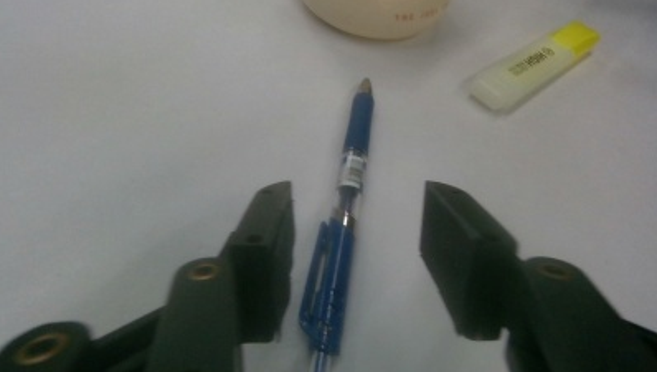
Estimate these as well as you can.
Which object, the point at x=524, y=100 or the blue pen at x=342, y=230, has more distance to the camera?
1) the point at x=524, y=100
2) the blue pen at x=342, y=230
1
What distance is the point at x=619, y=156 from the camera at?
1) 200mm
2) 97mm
1
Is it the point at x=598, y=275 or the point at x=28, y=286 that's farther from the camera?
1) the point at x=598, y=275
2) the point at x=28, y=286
1
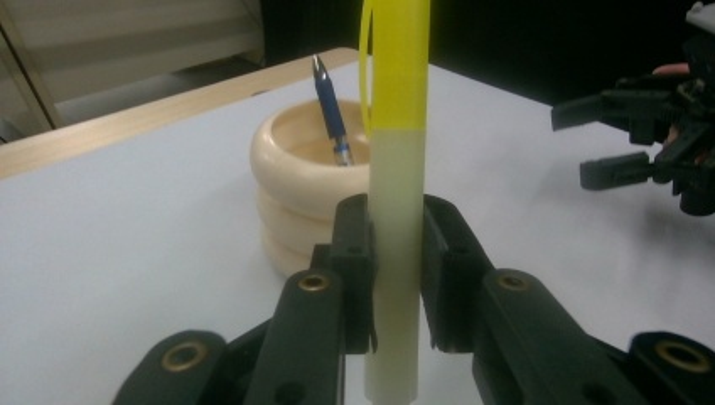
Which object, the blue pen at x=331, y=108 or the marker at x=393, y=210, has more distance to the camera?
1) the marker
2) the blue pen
2
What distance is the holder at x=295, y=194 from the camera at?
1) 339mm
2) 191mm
2
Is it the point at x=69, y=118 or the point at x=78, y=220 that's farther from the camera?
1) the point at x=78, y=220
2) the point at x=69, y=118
2
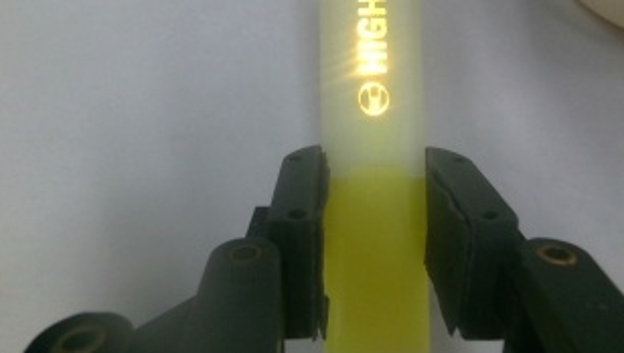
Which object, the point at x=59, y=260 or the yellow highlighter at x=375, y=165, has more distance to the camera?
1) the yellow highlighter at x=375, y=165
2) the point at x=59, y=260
2
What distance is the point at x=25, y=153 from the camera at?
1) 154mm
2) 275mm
1
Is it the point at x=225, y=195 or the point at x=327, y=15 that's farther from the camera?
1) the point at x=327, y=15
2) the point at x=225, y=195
2
